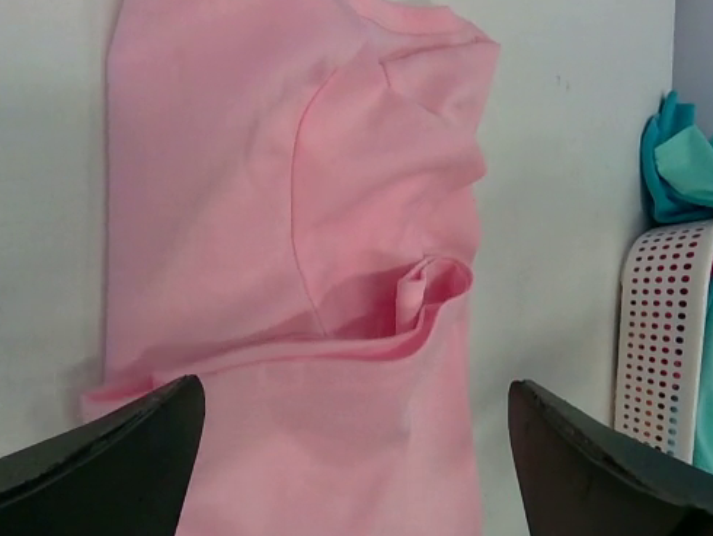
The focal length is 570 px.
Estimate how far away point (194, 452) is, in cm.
14.1
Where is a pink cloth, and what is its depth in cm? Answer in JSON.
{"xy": [294, 112], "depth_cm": 26.5}
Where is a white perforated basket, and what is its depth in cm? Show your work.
Location: (668, 264)
Edges: (621, 322), (703, 335)
Apparent size = sqrt((703 - 621)**2 + (335 - 322)**2) = 83 px
Real size ~ 7.8 cm
Distance = focal length * real size / apparent size = 570 * 7.8 / 83 = 53.6 cm
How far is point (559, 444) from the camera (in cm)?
10.7
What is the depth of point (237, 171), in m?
0.248
